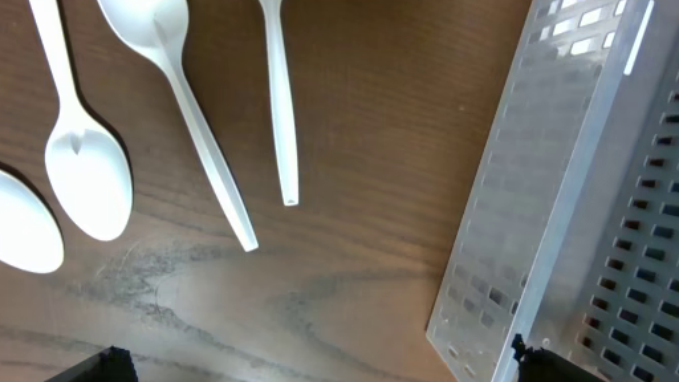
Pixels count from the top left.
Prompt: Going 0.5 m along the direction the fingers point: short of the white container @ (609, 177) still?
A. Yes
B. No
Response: B

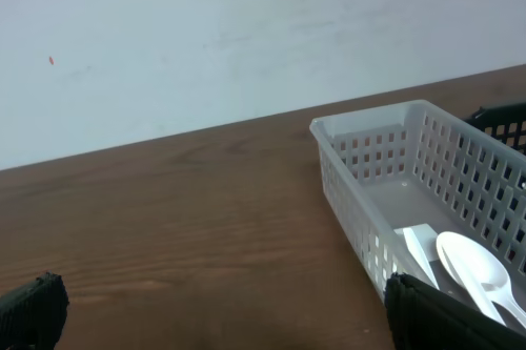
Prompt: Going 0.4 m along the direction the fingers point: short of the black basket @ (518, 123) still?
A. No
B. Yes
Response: A

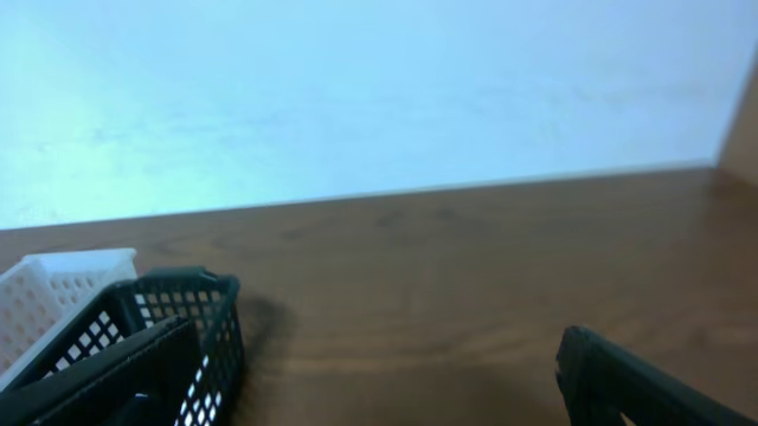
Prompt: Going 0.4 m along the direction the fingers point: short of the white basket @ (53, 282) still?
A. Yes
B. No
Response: B

